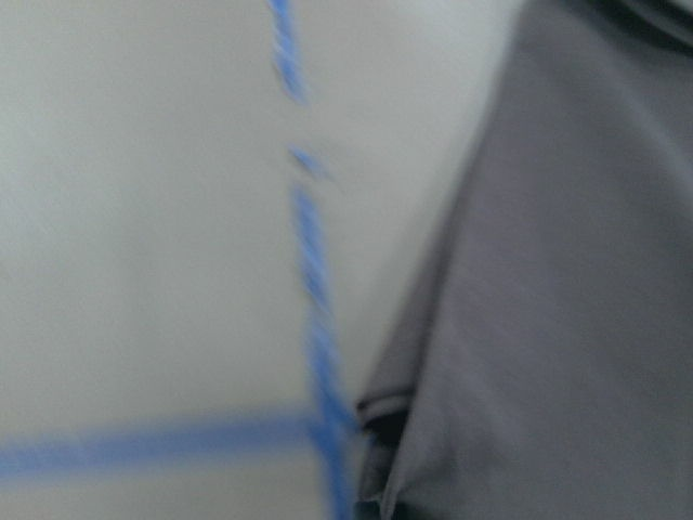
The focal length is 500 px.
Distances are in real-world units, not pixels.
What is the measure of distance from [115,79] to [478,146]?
195 millimetres

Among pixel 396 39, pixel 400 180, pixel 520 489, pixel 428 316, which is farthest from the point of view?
pixel 396 39

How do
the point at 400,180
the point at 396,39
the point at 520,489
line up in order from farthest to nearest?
the point at 396,39 > the point at 400,180 > the point at 520,489

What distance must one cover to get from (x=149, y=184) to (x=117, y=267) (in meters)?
0.044

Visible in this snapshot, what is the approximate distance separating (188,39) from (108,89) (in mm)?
51

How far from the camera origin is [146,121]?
0.846ft

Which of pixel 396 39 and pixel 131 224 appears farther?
pixel 396 39

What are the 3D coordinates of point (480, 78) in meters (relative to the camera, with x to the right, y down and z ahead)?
(0.066, -0.091, 0.249)

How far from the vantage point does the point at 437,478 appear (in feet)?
0.594

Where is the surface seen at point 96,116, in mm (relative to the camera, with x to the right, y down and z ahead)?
(-130, -76, 262)

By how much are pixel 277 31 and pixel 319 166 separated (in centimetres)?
9.0

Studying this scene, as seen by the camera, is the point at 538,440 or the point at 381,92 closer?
the point at 538,440

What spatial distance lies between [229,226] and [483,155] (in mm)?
123

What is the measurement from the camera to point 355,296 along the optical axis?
0.214 meters

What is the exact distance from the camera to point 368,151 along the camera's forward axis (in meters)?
0.240

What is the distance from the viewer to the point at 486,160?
235 millimetres

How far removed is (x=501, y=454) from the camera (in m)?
0.185

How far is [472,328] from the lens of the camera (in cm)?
20.4

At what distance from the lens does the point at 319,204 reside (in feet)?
0.761

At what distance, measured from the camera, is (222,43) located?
10.77 inches

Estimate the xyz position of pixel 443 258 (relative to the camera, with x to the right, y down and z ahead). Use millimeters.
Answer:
(41, -2, 216)

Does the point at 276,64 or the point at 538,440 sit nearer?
the point at 538,440

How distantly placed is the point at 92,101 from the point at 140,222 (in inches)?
3.29
